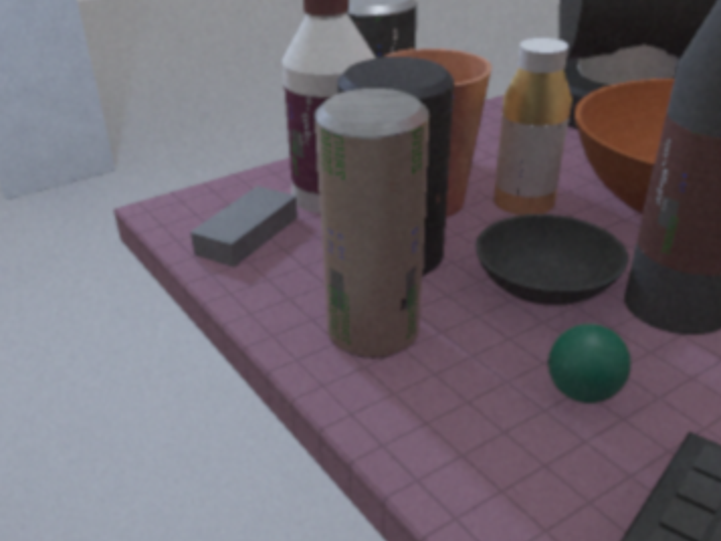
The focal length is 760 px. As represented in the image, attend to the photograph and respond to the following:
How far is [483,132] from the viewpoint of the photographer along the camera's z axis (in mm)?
681

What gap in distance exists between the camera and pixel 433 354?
41.9cm

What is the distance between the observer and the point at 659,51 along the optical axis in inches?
25.71

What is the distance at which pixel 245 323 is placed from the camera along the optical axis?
446 millimetres

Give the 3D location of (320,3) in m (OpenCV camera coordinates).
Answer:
(-0.026, -0.168, 0.498)

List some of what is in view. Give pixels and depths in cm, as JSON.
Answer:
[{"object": "ball", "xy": [588, 364], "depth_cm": 36.0}, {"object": "bottle", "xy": [534, 130], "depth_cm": 51.8}]

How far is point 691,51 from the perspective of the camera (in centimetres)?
37.9

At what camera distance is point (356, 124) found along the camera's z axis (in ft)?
1.136

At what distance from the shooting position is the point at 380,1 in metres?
0.574

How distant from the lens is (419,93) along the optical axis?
1.368ft

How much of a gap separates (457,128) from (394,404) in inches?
8.14

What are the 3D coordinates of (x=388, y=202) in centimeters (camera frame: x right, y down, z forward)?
(1.3, -3.1, 36.3)
